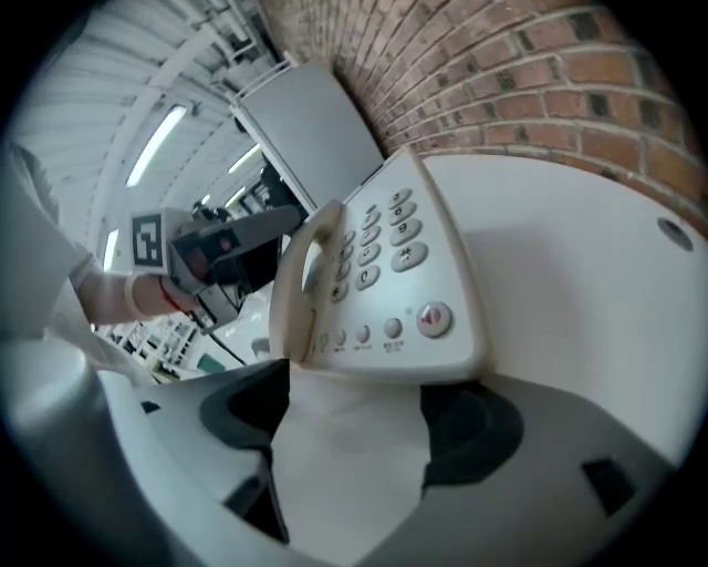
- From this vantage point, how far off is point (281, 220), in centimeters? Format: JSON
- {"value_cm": 15.4}
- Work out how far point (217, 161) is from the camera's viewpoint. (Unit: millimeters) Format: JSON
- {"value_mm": 2502}
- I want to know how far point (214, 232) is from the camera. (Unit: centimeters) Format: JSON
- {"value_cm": 12.5}
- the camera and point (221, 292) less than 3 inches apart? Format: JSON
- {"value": false}
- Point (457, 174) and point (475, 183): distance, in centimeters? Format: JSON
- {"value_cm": 8.8}
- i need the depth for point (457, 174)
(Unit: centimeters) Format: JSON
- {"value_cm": 30.9}
